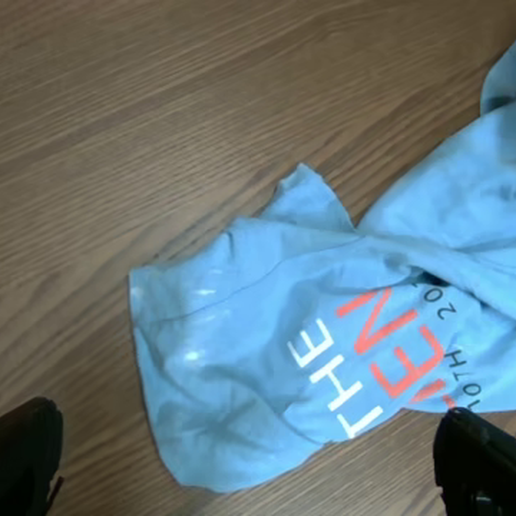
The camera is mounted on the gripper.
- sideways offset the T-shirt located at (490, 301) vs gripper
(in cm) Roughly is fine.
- 20 centimeters to the right
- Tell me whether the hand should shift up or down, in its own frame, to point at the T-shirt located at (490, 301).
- down
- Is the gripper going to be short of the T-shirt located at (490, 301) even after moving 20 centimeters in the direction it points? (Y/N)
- Y
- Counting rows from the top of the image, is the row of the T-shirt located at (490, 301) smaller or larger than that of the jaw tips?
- smaller
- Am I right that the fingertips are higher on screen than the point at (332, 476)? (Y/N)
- Y
